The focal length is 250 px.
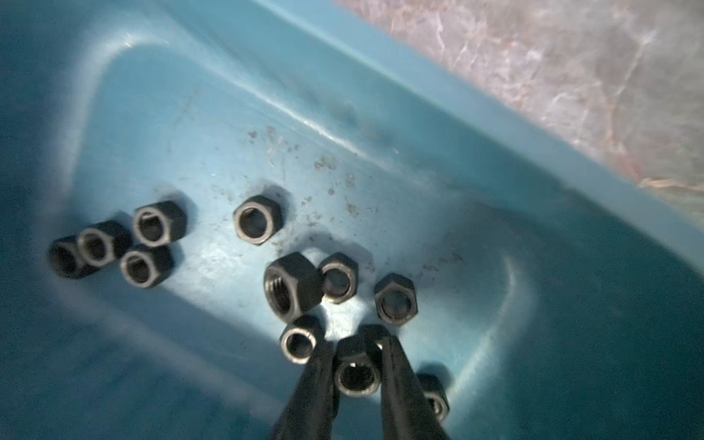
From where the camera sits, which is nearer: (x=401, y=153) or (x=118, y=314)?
(x=401, y=153)

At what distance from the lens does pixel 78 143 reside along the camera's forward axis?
0.373 feet

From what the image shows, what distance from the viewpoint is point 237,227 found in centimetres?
10.5

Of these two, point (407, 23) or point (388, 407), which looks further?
point (407, 23)

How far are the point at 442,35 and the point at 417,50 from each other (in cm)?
1.0

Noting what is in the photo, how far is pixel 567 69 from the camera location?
0.09m

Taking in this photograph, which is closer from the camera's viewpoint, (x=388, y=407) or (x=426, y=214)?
(x=388, y=407)

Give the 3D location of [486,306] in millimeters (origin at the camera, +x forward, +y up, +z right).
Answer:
(111, -38, 61)

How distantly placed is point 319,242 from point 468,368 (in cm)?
9.0

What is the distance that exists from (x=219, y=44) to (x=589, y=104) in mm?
146

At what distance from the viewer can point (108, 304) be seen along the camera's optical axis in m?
0.13

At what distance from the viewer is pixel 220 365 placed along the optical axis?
0.13m

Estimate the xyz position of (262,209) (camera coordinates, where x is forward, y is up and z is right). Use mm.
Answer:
(102, 2, -37)

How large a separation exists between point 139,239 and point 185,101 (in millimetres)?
67

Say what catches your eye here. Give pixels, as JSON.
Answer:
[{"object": "small black hexagonal metal nut", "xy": [358, 374]}]

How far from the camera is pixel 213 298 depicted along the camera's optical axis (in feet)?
0.40

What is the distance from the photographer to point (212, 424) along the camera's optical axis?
0.12m

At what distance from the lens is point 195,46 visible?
101 millimetres
